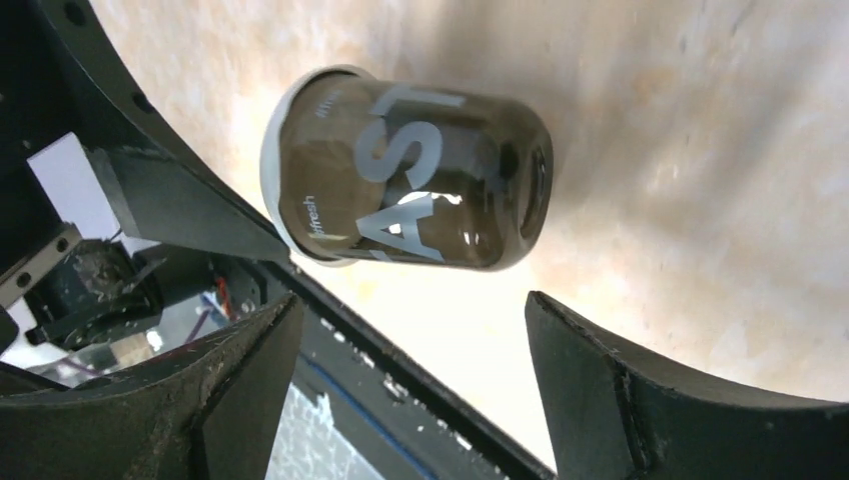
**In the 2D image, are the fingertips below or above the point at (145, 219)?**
The fingertips appear below the point at (145, 219) in the 2D image.

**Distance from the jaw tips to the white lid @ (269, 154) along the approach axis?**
51 millimetres in the pointing direction.

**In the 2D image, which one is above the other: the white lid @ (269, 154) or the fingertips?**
The white lid @ (269, 154) appears above the fingertips in the 2D image.

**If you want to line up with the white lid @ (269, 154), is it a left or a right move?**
Left for the white lid @ (269, 154).

